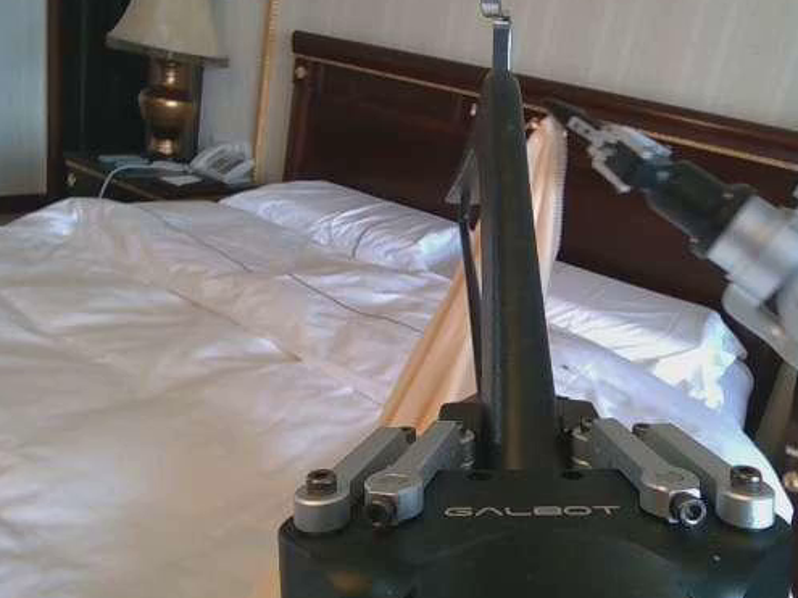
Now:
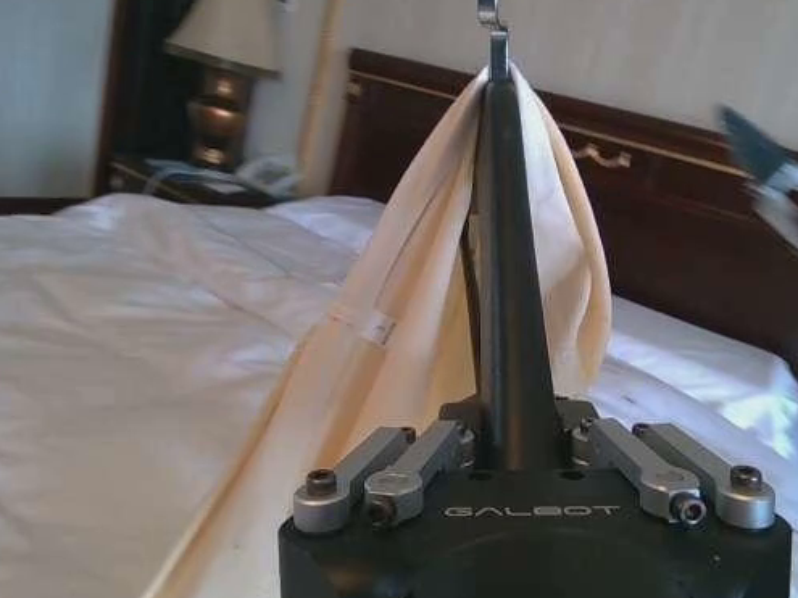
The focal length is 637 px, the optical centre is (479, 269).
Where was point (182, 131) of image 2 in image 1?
[133, 122]
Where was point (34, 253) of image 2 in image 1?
out of view
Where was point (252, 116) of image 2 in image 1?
[201, 105]
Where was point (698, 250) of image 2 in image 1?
[638, 215]
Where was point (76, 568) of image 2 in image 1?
[62, 559]
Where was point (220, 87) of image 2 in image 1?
[166, 78]
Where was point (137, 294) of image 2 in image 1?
[99, 300]
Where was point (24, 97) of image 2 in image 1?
out of view
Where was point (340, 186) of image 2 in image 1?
[294, 170]
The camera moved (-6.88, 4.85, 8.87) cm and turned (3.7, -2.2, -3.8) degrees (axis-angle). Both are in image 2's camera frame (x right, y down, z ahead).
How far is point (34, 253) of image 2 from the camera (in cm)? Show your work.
Match in image 1: out of view, so can't triangulate
Depth by eye ~ 127.7 cm
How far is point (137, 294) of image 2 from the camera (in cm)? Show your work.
Match in image 1: (99, 300)
Lens distortion: small
With the camera's turn undone = (99, 300) rotated by (-3.7, 2.2, 3.8) degrees = (127, 316)
Shift in y = 316 - 294 = 22 px
Pixels from centre = 316 - 269 = 47 px
Depth = (focal length * move down - pixels from centre * move ahead) / shift = (637 * 4.85 - 47 * 8.87) / 22 = (3089.45 - 416.89) / 22 = 2672.56 / 22 = 121.5 cm
